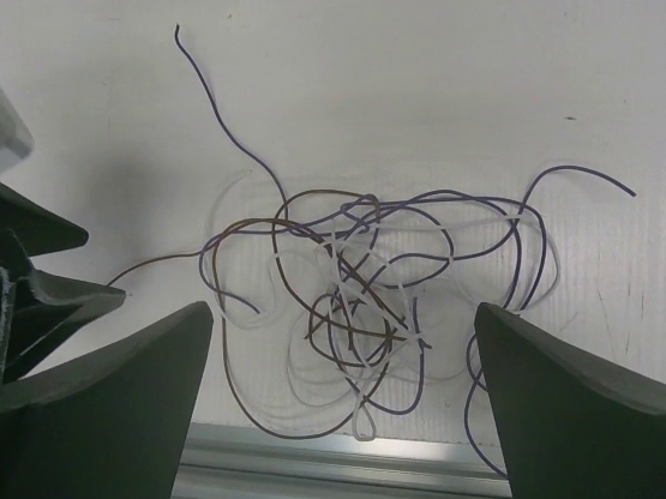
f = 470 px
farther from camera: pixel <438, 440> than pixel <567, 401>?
yes
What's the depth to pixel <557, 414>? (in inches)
3.6 in
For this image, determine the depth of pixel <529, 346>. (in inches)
4.2 in
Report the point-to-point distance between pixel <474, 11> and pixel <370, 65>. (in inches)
2.6 in
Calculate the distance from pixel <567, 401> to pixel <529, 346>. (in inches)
0.8 in
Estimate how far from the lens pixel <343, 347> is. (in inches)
11.0 in
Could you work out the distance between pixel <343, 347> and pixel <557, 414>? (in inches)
7.6 in
